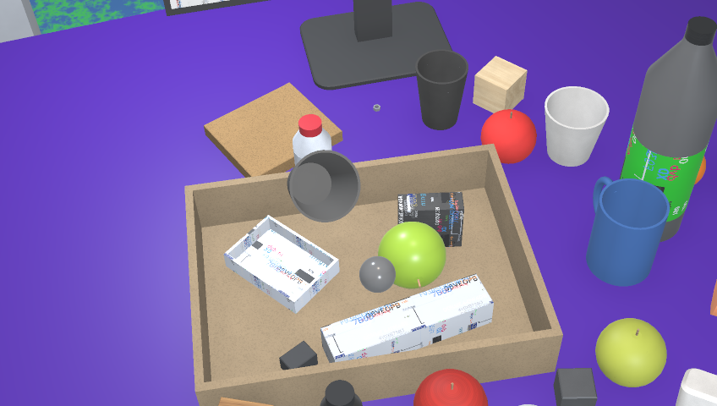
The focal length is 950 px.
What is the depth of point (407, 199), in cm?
117.1
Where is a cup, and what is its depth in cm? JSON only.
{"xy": [437, 95], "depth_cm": 130.0}
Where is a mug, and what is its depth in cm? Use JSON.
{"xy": [621, 244], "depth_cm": 111.2}
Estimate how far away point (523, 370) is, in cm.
107.8
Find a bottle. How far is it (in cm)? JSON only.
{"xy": [675, 119], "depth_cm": 105.5}
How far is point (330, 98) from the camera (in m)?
1.41
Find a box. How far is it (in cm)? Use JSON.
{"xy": [435, 213], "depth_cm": 116.4}
